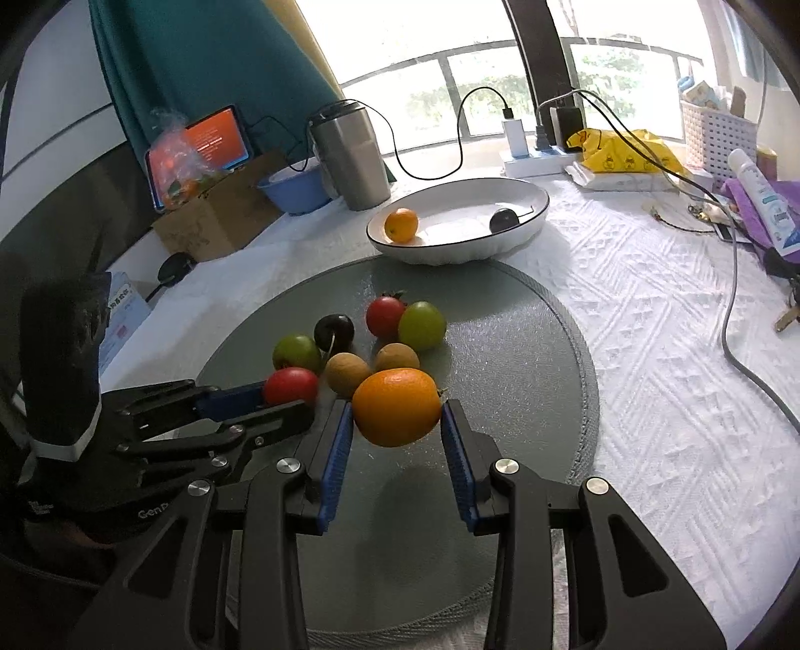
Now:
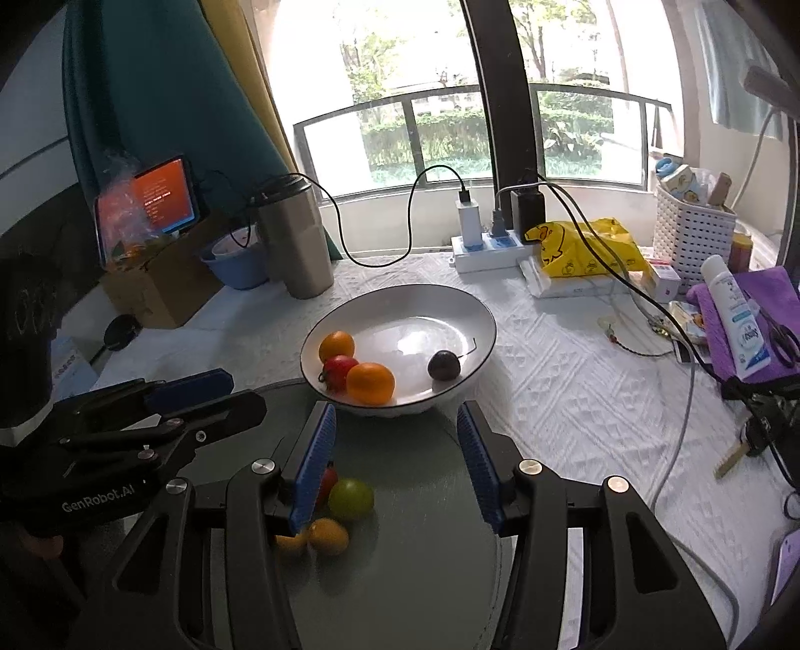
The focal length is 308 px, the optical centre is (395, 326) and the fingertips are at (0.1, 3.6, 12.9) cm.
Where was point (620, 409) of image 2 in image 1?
[673, 264]
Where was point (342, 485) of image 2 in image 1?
[412, 307]
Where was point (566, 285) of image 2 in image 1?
[608, 178]
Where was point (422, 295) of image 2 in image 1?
[477, 185]
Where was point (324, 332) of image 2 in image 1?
[388, 212]
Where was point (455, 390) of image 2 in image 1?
[517, 232]
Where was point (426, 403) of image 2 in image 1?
[491, 242]
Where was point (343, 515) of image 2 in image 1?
[413, 338]
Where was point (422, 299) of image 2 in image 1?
[477, 189]
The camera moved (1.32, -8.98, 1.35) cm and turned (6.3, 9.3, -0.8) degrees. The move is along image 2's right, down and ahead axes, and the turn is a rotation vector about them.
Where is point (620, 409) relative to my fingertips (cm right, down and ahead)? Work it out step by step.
Same point in image 1: (673, 264)
Lens distortion: too large to triangulate
Estimated depth ≈ 18.5 cm
Right of the camera ≈ 17.4 cm
Down from the camera ≈ 6.4 cm
Offset = (right, down, depth) − fingertips = (17.4, 6.4, 18.5) − (0.1, 3.6, 12.9) = (17.3, 2.8, 5.6) cm
Between the fingers? no
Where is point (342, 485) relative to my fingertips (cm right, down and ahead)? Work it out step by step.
Same point in image 1: (412, 307)
Lens distortion: too large to triangulate
Estimated depth ≈ 17.0 cm
Right of the camera ≈ -3.2 cm
Down from the camera ≈ 9.8 cm
Offset = (right, down, depth) − fingertips = (-3.2, 9.8, 17.0) − (0.1, 3.6, 12.9) = (-3.3, 6.2, 4.1) cm
Between the fingers? no
